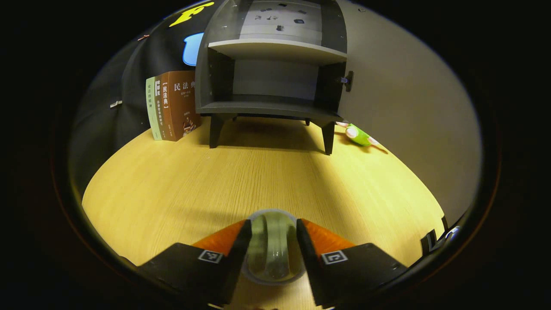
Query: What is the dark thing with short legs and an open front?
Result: A small cabinet
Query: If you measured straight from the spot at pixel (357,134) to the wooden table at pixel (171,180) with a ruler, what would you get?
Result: 55.3 cm
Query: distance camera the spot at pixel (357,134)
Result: 41.1 cm
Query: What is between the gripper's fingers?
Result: A clear, round container
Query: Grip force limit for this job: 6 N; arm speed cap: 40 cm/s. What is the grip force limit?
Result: The grip force limit is 6 N.
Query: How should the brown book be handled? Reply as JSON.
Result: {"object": "brown book", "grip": "firmly across the covers", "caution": "avoid bending the pages"}
